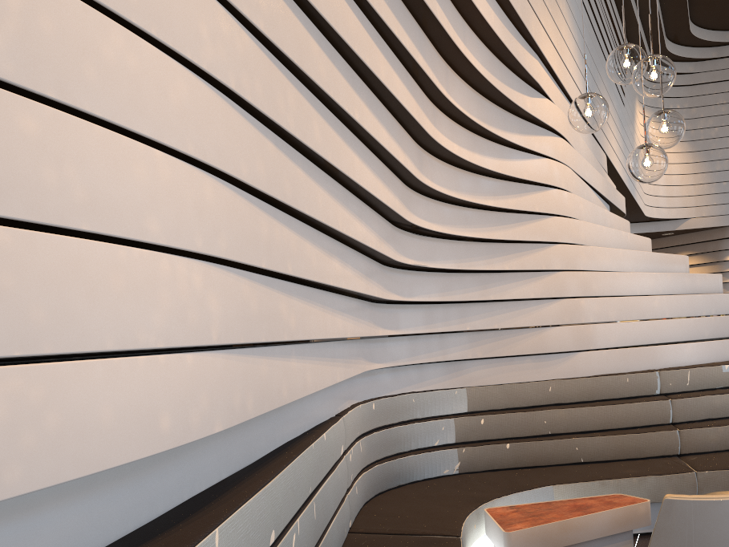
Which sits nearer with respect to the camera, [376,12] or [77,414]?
[77,414]

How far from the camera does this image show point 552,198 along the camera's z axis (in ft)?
15.3

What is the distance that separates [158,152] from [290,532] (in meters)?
1.20

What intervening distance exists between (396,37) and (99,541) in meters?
2.07

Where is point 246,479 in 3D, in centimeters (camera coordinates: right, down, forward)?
(-31, 54, 180)

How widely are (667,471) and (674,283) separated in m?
1.96

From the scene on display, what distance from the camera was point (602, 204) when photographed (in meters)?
6.23

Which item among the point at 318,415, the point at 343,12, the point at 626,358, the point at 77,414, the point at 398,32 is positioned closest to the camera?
the point at 77,414

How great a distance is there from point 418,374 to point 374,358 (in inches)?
23.9

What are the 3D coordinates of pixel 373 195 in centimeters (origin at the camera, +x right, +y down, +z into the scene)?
(3, -30, 276)

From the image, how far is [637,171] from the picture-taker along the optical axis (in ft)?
10.1

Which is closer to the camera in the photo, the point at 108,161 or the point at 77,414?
the point at 77,414

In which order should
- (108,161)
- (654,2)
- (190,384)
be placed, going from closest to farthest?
(108,161), (190,384), (654,2)

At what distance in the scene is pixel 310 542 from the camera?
2222 millimetres

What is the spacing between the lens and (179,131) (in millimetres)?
1329

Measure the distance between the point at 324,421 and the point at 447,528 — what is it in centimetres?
77

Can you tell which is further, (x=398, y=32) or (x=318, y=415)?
(x=318, y=415)

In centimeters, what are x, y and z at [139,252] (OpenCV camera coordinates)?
(-38, -3, 118)

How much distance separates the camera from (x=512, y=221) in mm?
4434

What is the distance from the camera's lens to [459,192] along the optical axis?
3.93 metres

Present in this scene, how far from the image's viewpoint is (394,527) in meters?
3.19

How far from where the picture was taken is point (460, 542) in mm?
2908

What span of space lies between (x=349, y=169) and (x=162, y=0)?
1.17 m
